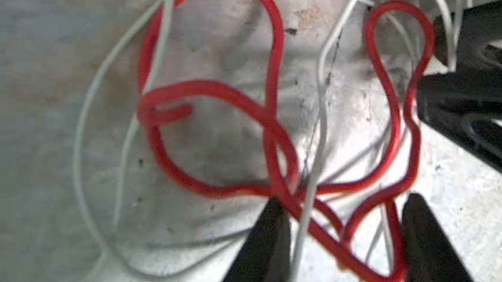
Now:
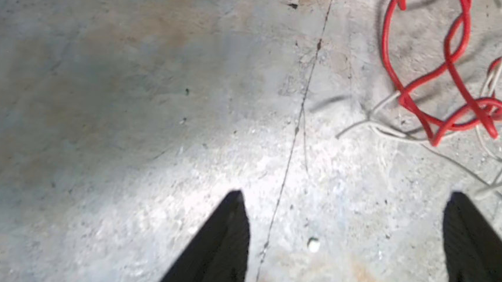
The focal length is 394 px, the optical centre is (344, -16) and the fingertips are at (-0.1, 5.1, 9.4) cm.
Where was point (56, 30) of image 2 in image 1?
out of view
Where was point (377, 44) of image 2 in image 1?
[416, 76]
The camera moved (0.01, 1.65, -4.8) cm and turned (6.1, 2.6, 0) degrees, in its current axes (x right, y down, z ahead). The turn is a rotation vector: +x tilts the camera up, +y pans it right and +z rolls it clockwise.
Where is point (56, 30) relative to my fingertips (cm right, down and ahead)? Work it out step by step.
Same point in image 1: out of view, so can't triangulate
Depth by eye ~ 12.2 cm
Right of the camera = (x - centre x) * depth / focal length = (56 - 344) * 12.2 / 394 = -8.9 cm
Down from the camera = (y - centre y) * depth / focal length = (30 - (-16)) * 12.2 / 394 = 1.4 cm
From the fingertips = (right, down, depth) - fingertips = (-8.9, 1.4, 12.2) - (-0.1, 5.1, 9.4) = (-8.8, -3.7, 2.8) cm
Would the fingertips close on that exact spot? no
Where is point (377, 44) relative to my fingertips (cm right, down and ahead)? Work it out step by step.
Same point in image 1: (416, 76)
Lens distortion: small
Corrected for the turn = (416, 76) rotated by (-6.1, -2.6, 0) degrees = (400, 121)
Disparity in y = 121 - 44 = 77 px
Pixels from centre = 121 - (-16) = 137 px
Depth = (focal length * move down - pixels from centre * move ahead) / disparity = (394 * 1.65 - 137 * (-4.8)) / 77 = (650.1 - (-657.6)) / 77 = 1307.7 / 77 = 17.0 cm
Right of the camera ~ 1.4 cm
Down from the camera ~ 2.4 cm
From the fingertips = (right, down, depth) - fingertips = (1.4, 2.4, 17.0) - (-0.1, 5.1, 9.4) = (1.5, -2.7, 7.6) cm
Would the fingertips close on that exact spot? no
